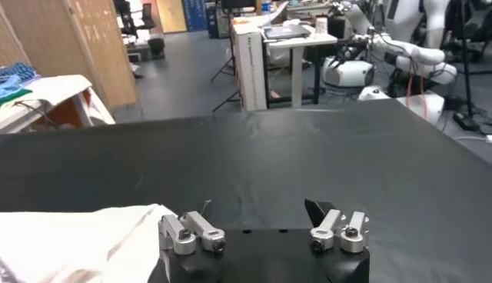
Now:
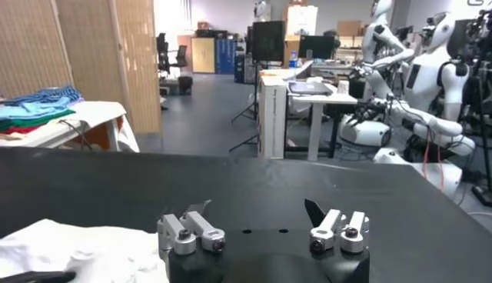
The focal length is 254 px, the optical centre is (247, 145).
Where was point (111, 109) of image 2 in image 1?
[73, 83]
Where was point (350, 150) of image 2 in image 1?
[335, 93]
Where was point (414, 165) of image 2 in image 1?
[399, 99]
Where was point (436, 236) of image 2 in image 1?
[424, 166]
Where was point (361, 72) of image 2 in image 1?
[340, 8]
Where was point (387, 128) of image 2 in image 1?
[370, 66]
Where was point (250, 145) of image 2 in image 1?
[234, 102]
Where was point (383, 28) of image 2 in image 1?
out of view
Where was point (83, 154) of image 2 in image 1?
[48, 135]
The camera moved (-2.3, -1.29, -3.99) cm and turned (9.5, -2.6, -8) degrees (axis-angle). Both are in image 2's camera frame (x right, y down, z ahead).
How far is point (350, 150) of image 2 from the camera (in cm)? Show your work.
Match in image 1: (335, 93)
Lens distortion: small
With the camera's turn undone = (335, 93) rotated by (-9.5, 2.6, 8) degrees = (350, 149)
Shift in y = 149 − 150 = -1 px, too small to triangulate
Depth ≈ 274.1 cm
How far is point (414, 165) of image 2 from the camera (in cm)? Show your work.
Match in image 1: (399, 99)
Lens distortion: small
With the camera's turn undone = (399, 99) rotated by (-9.5, 2.6, 8) degrees = (416, 163)
Shift in x = 416 − 414 = 2 px, too small to triangulate
Depth ≈ 182.2 cm
